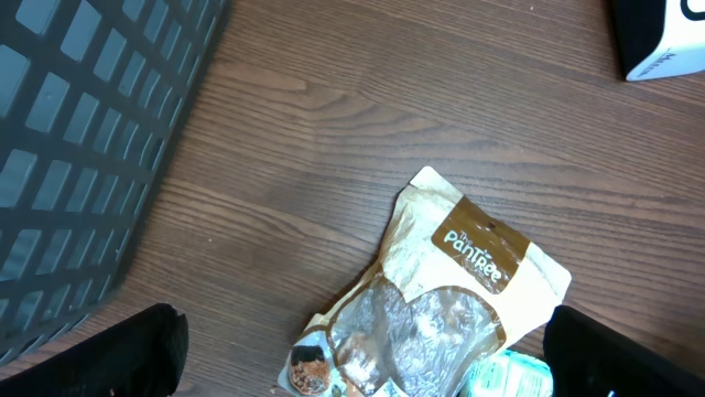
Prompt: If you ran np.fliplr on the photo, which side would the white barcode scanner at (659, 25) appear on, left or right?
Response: left

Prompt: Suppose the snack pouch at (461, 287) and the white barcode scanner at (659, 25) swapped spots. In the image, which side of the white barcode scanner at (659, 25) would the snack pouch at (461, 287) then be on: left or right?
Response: right

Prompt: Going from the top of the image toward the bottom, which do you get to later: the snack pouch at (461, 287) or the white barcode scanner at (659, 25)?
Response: the snack pouch

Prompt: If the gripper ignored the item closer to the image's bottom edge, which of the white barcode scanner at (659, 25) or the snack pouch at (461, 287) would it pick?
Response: the white barcode scanner

